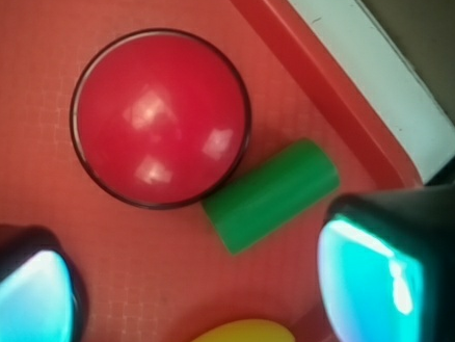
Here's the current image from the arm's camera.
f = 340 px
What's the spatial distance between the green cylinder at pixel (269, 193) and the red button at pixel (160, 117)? About 2.5 inches
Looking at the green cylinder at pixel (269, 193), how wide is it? About 1.2 inches
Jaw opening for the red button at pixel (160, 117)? About 3.1 inches
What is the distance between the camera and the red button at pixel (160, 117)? About 5.6 inches
